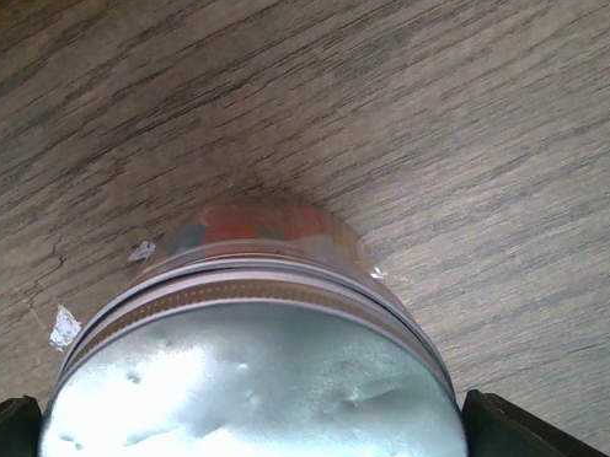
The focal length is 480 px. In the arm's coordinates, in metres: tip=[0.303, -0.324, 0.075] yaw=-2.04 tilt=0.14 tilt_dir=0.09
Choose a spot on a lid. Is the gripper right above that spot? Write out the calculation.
Lid: at (249, 417)
Where the gripper would land: (252, 424)
Offset right in the image ≈ 0.000 m
Offset up in the image ≈ 0.007 m
Image right, in the arm's axes = (cos(yaw), sin(yaw)) = (cos(-2.04), sin(-2.04)) = (-0.452, -0.892)
Image up, in the arm's axes = (-sin(yaw), cos(yaw)) = (0.892, -0.452)
Move = offset right * image right + offset up * image up = 0.000 * (-0.452, -0.892) + 0.007 * (0.892, -0.452) = (0.006, -0.003) m
New position = tip + move = (0.303, -0.324) + (0.006, -0.003) = (0.309, -0.327) m
Length of the move = sqrt(0.006^2 + (-0.003)^2) = 0.007 m
Lined up (within 0.02 m)? 0.007 < 0.02, so yes
